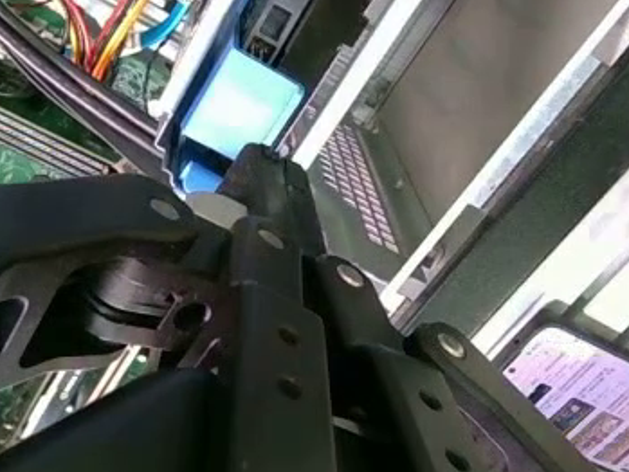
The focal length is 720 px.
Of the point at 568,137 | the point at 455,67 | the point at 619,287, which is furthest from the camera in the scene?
the point at 619,287

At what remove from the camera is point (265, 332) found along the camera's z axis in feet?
0.30

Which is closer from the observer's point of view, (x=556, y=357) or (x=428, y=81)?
(x=428, y=81)

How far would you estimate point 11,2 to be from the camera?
11.54 inches

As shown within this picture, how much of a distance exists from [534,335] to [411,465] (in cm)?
34.8

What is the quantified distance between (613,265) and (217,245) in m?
0.34

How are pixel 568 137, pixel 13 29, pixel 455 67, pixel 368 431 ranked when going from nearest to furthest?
pixel 368 431
pixel 568 137
pixel 13 29
pixel 455 67

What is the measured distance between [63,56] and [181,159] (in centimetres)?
9.0

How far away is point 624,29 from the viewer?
0.17 meters

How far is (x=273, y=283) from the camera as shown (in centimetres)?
10.8

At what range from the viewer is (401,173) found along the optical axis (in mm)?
289

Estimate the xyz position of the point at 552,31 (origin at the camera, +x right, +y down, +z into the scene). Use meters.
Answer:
(0.072, -0.063, 0.230)

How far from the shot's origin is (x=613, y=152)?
17.9 cm

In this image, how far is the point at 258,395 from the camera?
80mm

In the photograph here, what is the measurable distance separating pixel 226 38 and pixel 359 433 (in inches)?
4.57

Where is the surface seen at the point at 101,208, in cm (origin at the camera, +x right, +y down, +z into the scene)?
(-3.1, -0.4, 10.2)

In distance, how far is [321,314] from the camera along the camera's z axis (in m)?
0.12

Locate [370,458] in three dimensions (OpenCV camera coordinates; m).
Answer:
(0.007, 0.028, 0.092)

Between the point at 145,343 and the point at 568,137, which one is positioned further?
the point at 568,137

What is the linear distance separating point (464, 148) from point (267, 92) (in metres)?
0.10

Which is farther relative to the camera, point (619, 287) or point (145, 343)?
point (619, 287)

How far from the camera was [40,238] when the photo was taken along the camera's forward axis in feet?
0.29
